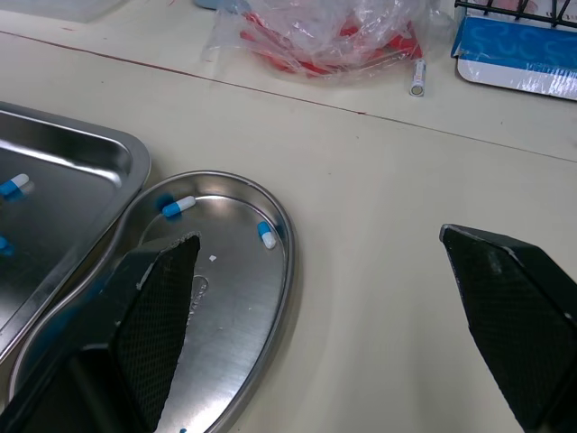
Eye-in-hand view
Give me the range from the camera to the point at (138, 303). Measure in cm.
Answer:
I'd say 6.3 centimetres.
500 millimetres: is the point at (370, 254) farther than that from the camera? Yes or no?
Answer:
No
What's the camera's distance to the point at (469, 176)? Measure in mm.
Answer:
277 millimetres or so.
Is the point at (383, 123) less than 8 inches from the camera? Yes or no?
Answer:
No
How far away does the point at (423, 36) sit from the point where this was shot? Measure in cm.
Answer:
That's 36.3 centimetres.
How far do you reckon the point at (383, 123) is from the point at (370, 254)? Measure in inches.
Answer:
Around 5.6 inches, point to point.
